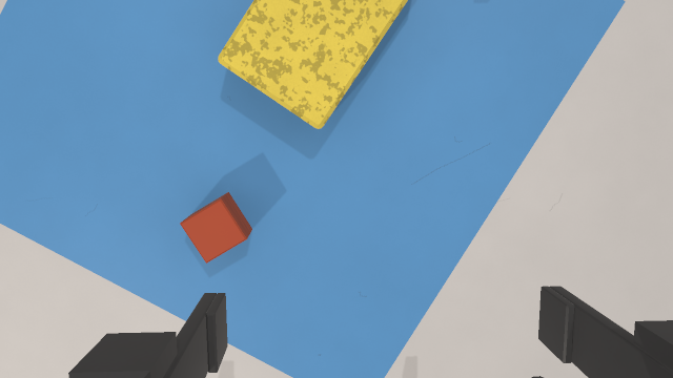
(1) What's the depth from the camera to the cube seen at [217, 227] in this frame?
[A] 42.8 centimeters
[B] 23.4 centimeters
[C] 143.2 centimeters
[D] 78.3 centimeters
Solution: B
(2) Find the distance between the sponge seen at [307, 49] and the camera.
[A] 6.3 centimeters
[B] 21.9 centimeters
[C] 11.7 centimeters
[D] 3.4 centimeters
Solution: B
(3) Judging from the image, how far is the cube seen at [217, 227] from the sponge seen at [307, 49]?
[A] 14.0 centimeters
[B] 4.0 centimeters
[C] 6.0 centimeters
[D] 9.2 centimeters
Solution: D
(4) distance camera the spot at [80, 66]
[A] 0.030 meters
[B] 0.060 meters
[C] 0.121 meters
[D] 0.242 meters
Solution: D
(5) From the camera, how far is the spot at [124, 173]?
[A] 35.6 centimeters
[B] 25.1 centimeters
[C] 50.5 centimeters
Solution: B
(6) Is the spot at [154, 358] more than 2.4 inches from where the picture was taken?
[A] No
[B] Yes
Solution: B
